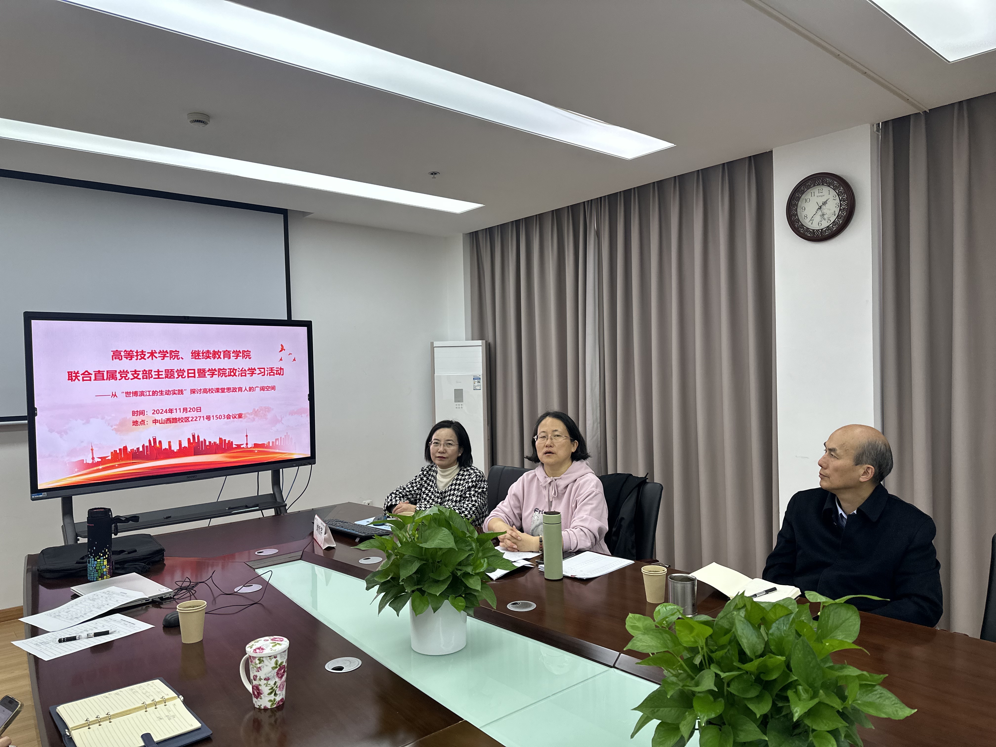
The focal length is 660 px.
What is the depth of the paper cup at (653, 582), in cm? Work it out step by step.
Opposite edges: (655, 564), (655, 604)
Actual size across the line of sight ≈ 10.7 cm
Size in the image = 604 - 564 = 40 px
Distance = focal length * actual size / size in the image = 660 * 10.7 / 40 = 176.5 cm
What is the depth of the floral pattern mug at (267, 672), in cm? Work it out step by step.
Opposite edges: (265, 636), (260, 708)
Actual size across the line of sight ≈ 13.9 cm
Size in the image = sqrt((265 - 260)^2 + (708 - 636)^2) = 72 px
Distance = focal length * actual size / size in the image = 660 * 13.9 / 72 = 127.4 cm
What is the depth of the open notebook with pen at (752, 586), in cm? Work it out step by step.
Opposite edges: (698, 569), (795, 598)
Actual size across the line of sight ≈ 27.6 cm
Size in the image = sqrt((795 - 698)^2 + (598 - 569)^2) = 101 px
Distance = focal length * actual size / size in the image = 660 * 27.6 / 101 = 180.4 cm
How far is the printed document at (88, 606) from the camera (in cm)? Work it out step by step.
Opposite edges: (21, 620), (142, 593)
Actual size across the line of sight ≈ 35.7 cm
Size in the image = sqrt((142 - 21)^2 + (620 - 593)^2) = 124 px
Distance = focal length * actual size / size in the image = 660 * 35.7 / 124 = 190.0 cm
